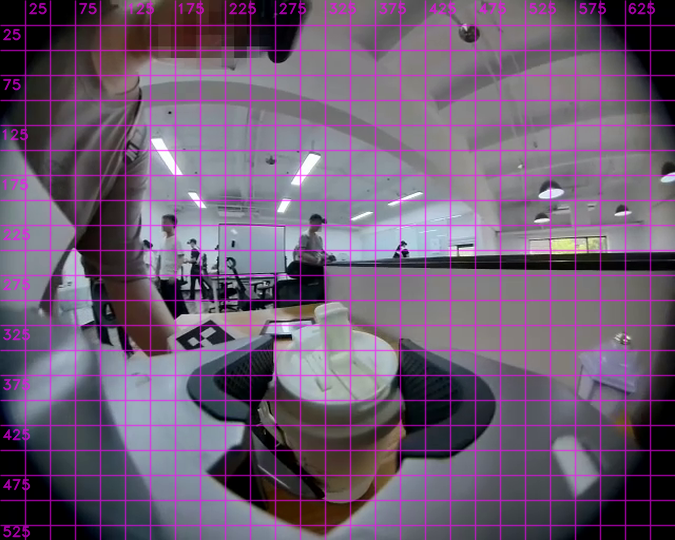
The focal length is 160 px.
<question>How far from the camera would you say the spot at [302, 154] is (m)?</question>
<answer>3.46 m</answer>
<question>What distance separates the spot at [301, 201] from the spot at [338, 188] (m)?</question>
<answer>1.81 m</answer>
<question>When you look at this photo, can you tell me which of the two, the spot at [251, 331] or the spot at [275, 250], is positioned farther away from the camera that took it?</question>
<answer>the spot at [275, 250]</answer>
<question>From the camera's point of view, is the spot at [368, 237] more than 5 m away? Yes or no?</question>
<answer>yes</answer>
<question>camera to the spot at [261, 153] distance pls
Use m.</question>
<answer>3.18 m</answer>
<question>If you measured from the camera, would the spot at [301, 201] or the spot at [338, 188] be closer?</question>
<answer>the spot at [338, 188]</answer>
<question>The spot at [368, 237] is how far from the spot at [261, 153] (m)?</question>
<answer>5.01 m</answer>
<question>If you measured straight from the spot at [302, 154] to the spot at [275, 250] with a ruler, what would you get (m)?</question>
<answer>2.56 m</answer>
